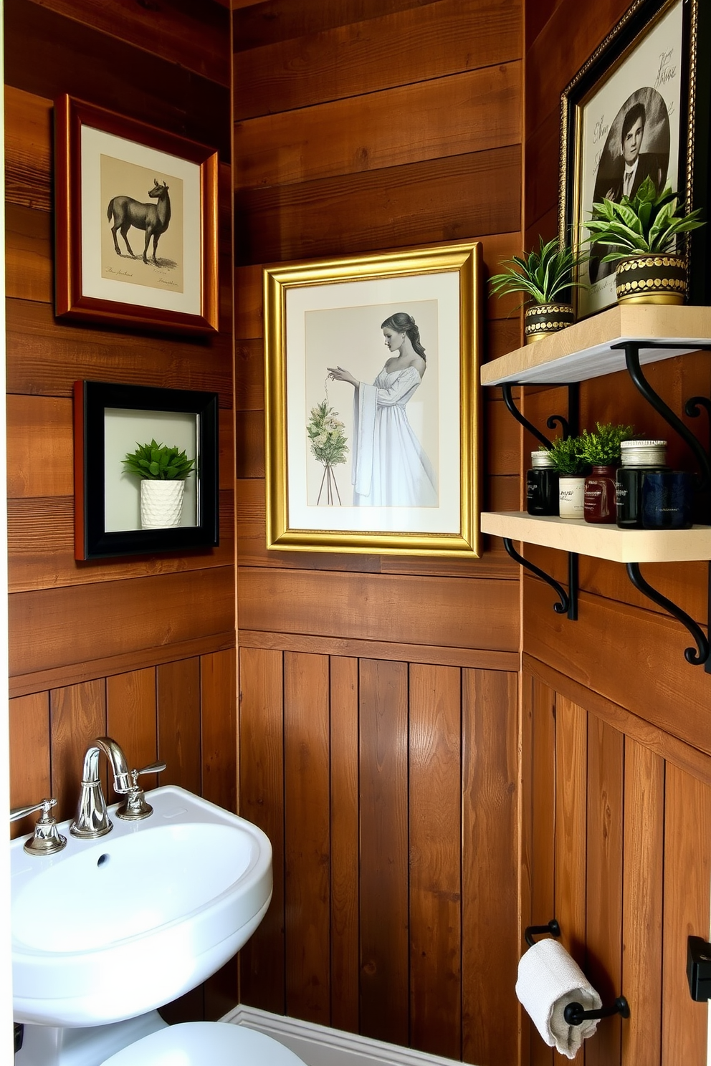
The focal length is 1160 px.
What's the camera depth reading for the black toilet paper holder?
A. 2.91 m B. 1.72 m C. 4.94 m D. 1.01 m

B

